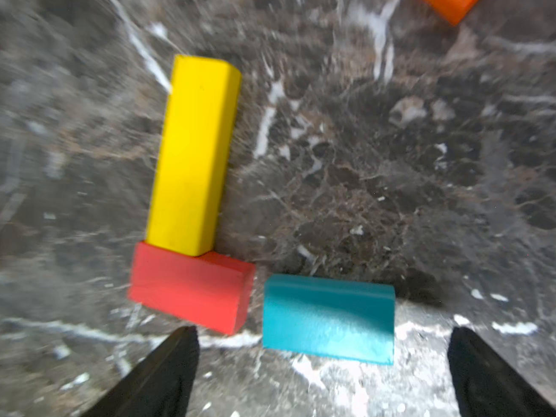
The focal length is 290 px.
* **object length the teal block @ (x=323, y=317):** 2 inches
